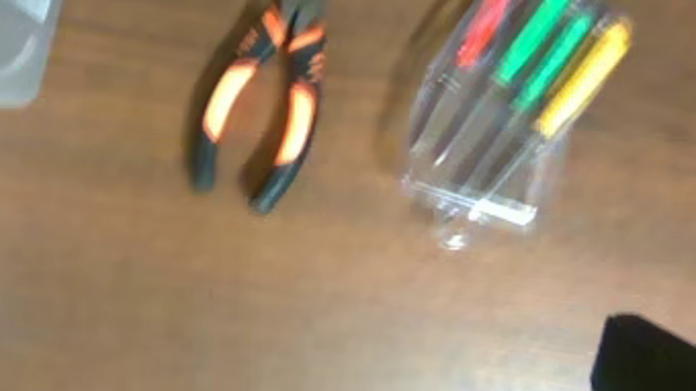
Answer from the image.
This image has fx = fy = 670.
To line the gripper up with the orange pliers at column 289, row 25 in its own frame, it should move 0.007 metres to the right and 0.030 metres down.
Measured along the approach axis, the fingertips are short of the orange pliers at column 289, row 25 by 0.243 metres.
